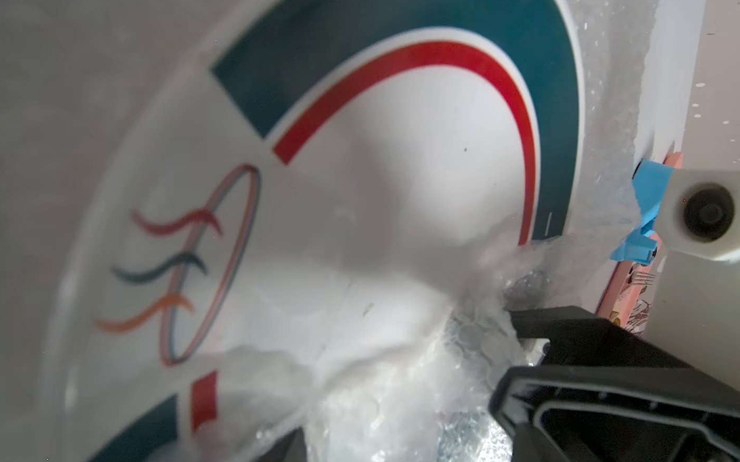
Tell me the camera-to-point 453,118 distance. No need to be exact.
4 in
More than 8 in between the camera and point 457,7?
no
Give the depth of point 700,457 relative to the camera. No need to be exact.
4 in
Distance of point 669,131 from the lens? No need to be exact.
16 in
